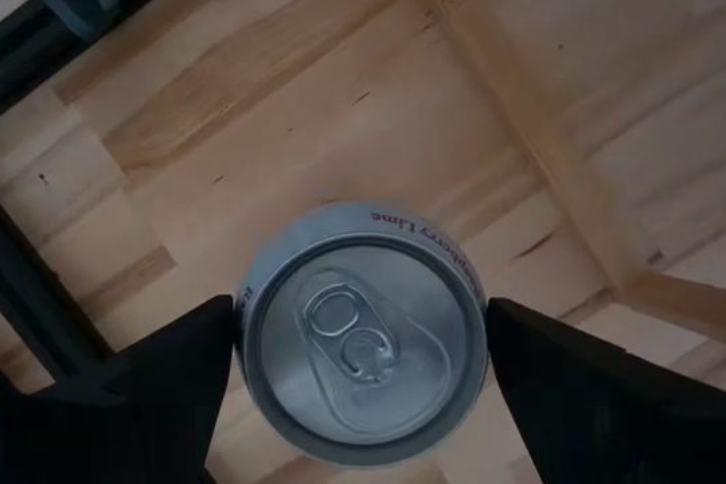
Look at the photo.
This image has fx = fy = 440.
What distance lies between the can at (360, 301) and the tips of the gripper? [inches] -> 0.6 in
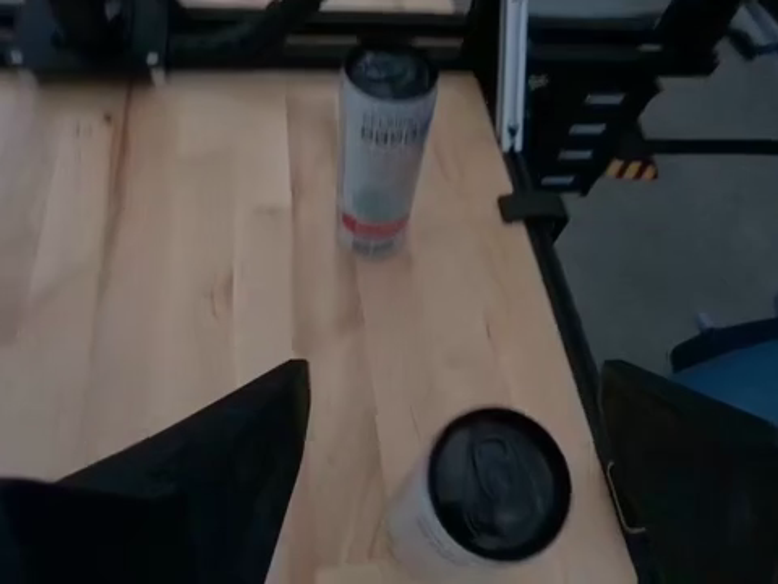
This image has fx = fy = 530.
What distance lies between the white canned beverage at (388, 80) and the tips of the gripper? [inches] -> 9.0 in
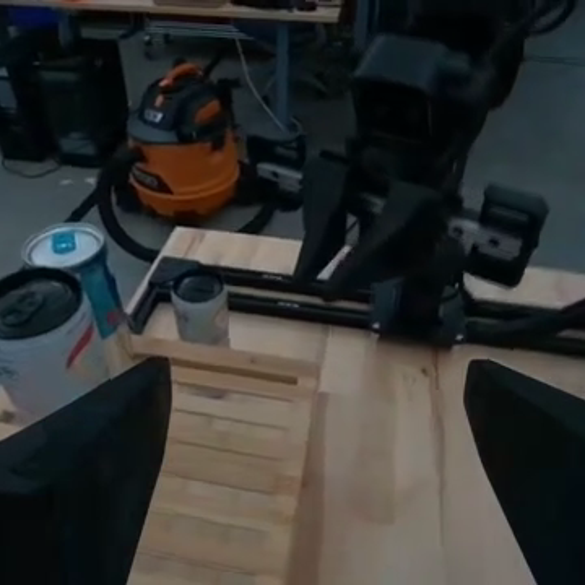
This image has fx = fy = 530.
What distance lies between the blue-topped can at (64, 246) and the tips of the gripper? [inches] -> 11.2 in
